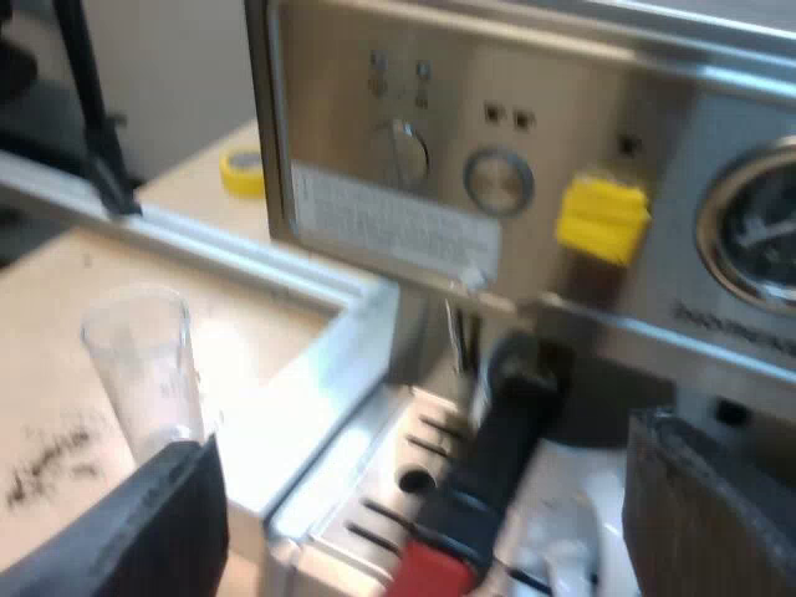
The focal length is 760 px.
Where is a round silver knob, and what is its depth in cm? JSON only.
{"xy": [399, 154], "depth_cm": 20.8}
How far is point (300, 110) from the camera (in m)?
0.215
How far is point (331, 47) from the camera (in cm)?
19.9
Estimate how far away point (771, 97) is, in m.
0.162
